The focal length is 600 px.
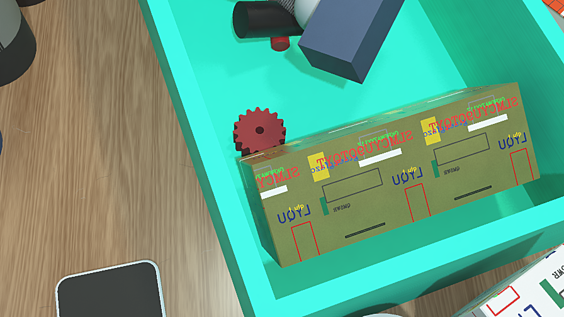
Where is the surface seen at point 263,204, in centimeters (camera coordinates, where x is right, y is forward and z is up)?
(-1.2, 38.5, -3.0)

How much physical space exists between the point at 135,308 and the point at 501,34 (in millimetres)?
339

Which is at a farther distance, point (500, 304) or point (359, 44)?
point (359, 44)

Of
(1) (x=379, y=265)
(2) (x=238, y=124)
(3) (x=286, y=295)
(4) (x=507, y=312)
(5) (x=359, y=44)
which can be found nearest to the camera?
(4) (x=507, y=312)

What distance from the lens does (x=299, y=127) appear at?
1.652ft

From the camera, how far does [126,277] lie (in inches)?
17.29

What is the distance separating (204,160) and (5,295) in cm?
19.9

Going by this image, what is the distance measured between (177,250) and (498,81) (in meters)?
0.285

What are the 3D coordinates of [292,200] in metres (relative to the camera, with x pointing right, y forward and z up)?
(0.007, 0.389, -0.027)

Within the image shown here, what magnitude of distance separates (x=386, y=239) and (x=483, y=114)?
0.121m

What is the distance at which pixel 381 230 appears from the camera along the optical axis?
403 millimetres

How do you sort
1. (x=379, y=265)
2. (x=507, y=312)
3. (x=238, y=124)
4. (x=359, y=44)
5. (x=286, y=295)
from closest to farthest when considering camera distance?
(x=507, y=312) < (x=379, y=265) < (x=359, y=44) < (x=286, y=295) < (x=238, y=124)

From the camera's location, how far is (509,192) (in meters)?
0.488

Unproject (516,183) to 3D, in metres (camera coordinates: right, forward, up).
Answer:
(0.164, 0.423, -0.018)

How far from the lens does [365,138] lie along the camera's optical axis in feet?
1.303

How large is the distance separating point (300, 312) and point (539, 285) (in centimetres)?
12.8

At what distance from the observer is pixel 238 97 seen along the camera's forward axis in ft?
1.682

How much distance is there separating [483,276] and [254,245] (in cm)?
21.3

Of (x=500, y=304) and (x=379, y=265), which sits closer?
(x=500, y=304)

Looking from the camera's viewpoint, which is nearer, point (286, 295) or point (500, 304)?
point (500, 304)

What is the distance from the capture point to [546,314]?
12.41 inches

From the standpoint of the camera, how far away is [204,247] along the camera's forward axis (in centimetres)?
46.0

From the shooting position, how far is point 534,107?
44.6cm
